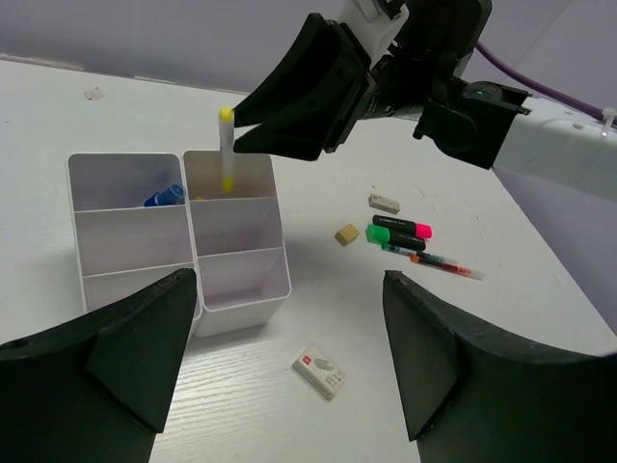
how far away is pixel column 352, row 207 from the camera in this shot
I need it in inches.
~24.4 in.
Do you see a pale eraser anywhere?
Yes.
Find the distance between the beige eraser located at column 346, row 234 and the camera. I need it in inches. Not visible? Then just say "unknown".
~22.2 in.
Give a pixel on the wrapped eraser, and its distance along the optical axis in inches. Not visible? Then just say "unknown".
column 318, row 370, 16.3 in
